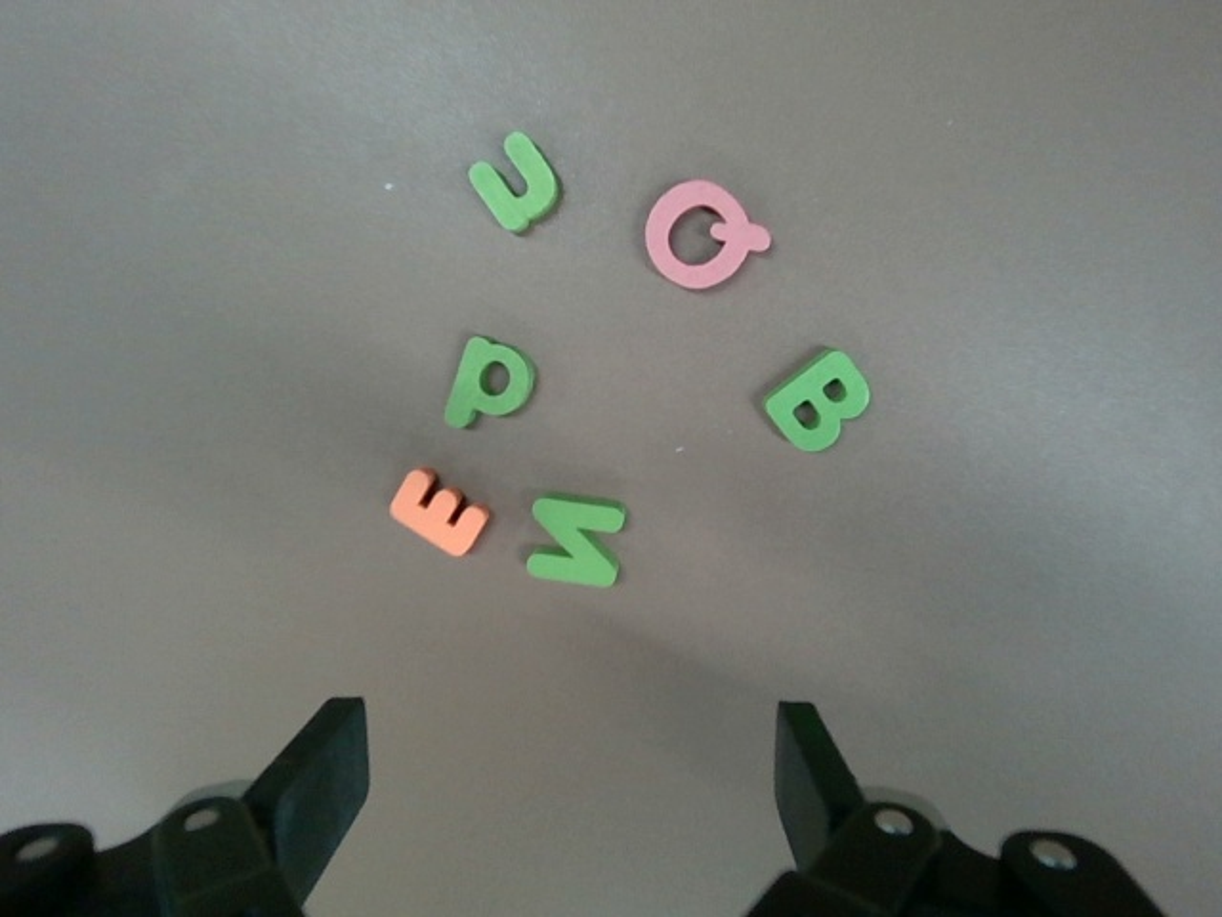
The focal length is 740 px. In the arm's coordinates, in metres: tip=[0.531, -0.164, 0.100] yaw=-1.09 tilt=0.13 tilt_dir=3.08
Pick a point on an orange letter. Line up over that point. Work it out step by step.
Orange letter: at (430, 516)
Going straight down, the gripper lands at: (607, 584)
Error right in the image ≈ -0.062 m
Error up in the image ≈ 0.026 m
Image right, in the arm's axes = (cos(yaw), sin(yaw)) = (cos(-1.09), sin(-1.09)) = (0.462, -0.887)
Image up, in the arm's axes = (-sin(yaw), cos(yaw)) = (0.887, 0.462)
Move = error right × image right + error up × image up = -0.062 × (0.462, -0.887) + 0.026 × (0.887, 0.462) = (-0.006, 0.067) m
Target = tip + move = (0.531, -0.164) + (-0.006, 0.067) = (0.525, -0.097) m
Distance to move = √((-0.006)² + 0.067²) = 0.067 m
Already lined up (within 0.02 m)? 0.067 ≥ 0.02, so no
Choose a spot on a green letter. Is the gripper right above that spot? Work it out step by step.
Green letter: at (833, 392)
Going straight down, the gripper lands at: (607, 584)
Error right in the image ≈ 0.077 m
Error up in the image ≈ 0.067 m
Image right, in the arm's axes = (cos(yaw), sin(yaw)) = (cos(-1.09), sin(-1.09)) = (0.462, -0.887)
Image up, in the arm's axes = (-sin(yaw), cos(yaw)) = (0.887, 0.462)
Move = error right × image right + error up × image up = 0.077 × (0.462, -0.887) + 0.067 × (0.887, 0.462) = (0.095, -0.037) m
Target = tip + move = (0.531, -0.164) + (0.095, -0.037) = (0.626, -0.201) m
Distance to move = √(0.095² + (-0.037)²) = 0.102 m
Lined up (within 0.02 m)? 0.102 ≥ 0.02, so no
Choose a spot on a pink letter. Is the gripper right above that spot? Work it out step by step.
Pink letter: at (739, 237)
Going straight down, the gripper lands at: (607, 584)
Error right in the image ≈ 0.044 m
Error up in the image ≈ 0.117 m
Image right, in the arm's axes = (cos(yaw), sin(yaw)) = (cos(-1.09), sin(-1.09)) = (0.462, -0.887)
Image up, in the arm's axes = (-sin(yaw), cos(yaw)) = (0.887, 0.462)
Move = error right × image right + error up × image up = 0.044 × (0.462, -0.887) + 0.117 × (0.887, 0.462) = (0.124, 0.015) m
Target = tip + move = (0.531, -0.164) + (0.124, 0.015) = (0.655, -0.149) m
Distance to move = √(0.124² + 0.015²) = 0.125 m
Lined up (within 0.02 m)? 0.125 ≥ 0.02, so no
